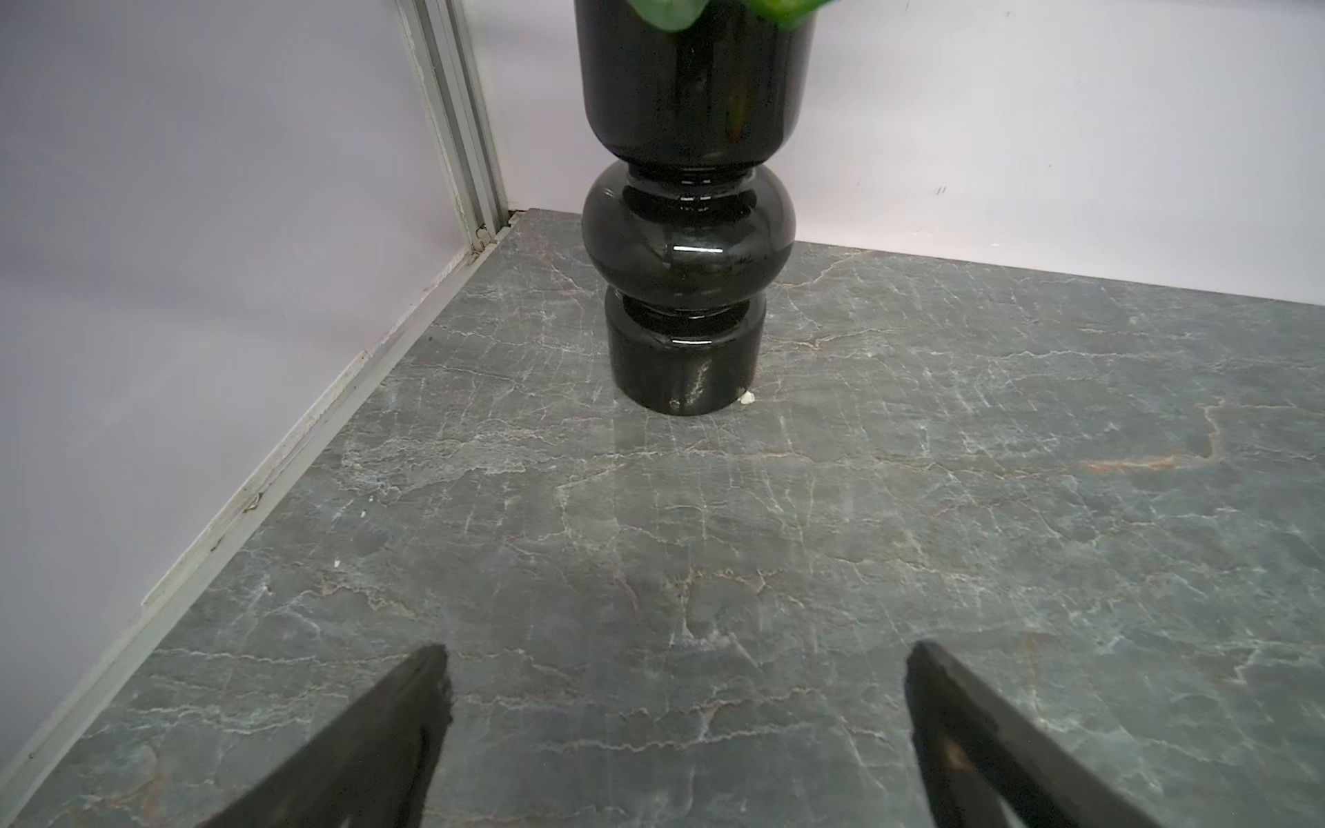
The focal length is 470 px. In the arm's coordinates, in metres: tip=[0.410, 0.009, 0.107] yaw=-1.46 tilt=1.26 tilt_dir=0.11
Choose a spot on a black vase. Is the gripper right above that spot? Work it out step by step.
Black vase: pixel (687, 283)
Going straight down, the gripper lands at: (662, 770)
Gap right in the picture ~ 0.009 m
Gap up in the picture ~ 0.152 m
Picture right, in the arm's axes = (cos(yaw), sin(yaw)) = (cos(-1.46), sin(-1.46)) = (0.111, -0.994)
Picture up, in the arm's axes = (-sin(yaw), cos(yaw)) = (0.994, 0.111)
Move = gap right * picture right + gap up * picture up = 0.009 * (0.111, -0.994) + 0.152 * (0.994, 0.111) = (0.152, 0.008) m
New position = tip + move = (0.410, 0.009) + (0.152, 0.008) = (0.562, 0.017) m
Length of the move = sqrt(0.152**2 + 0.008**2) = 0.152 m
Lined up (within 0.02 m)? 0.152 >= 0.02, so no
